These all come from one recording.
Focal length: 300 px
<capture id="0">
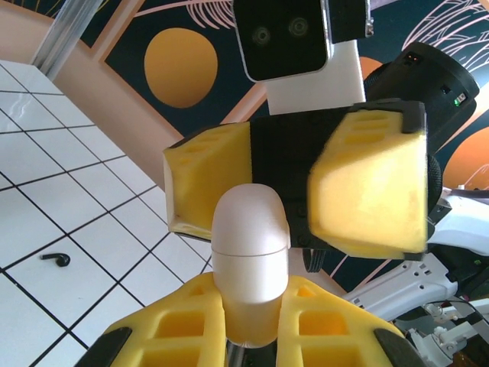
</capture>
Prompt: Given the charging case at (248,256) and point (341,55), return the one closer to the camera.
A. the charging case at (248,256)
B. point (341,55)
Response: A.

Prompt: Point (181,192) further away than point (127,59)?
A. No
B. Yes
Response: A.

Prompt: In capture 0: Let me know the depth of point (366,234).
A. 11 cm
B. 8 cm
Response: B.

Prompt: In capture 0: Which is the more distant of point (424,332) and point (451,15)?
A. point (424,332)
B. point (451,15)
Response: A.

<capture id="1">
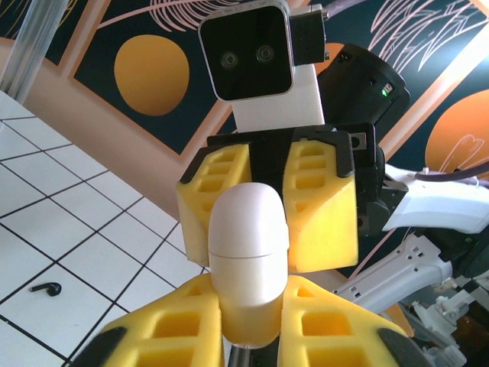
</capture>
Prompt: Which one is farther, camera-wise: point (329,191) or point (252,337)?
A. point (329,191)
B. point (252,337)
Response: A.

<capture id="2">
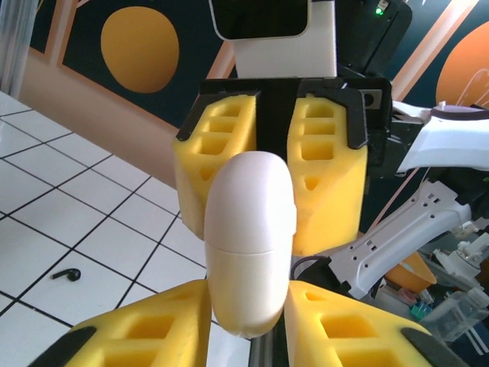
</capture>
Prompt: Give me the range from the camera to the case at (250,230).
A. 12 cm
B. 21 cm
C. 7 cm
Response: C.

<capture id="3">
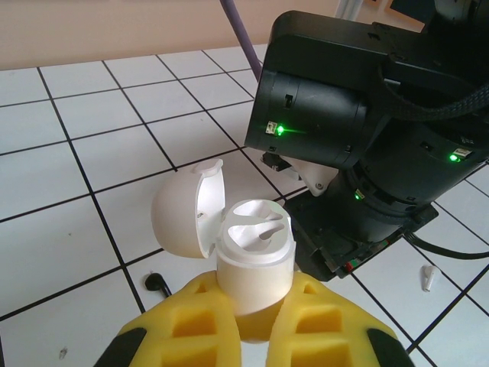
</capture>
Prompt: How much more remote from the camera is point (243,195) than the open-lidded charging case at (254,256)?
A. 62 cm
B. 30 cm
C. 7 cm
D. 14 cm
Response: B.

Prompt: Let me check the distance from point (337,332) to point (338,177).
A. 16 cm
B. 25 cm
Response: A.

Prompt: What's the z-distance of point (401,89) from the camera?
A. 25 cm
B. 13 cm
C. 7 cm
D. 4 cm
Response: B.

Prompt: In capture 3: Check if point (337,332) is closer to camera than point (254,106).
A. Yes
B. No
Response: A.

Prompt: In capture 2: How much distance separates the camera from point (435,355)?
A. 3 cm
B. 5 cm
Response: B.

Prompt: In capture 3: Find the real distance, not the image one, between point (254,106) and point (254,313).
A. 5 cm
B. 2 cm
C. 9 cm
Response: C.

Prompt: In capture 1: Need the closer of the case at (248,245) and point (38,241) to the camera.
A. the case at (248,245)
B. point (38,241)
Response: A.

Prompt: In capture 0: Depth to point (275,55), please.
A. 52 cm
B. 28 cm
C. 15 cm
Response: C.

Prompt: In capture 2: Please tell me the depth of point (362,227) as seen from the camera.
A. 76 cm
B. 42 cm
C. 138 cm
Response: A.

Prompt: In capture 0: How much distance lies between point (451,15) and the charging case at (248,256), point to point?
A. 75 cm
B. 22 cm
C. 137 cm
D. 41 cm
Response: A.

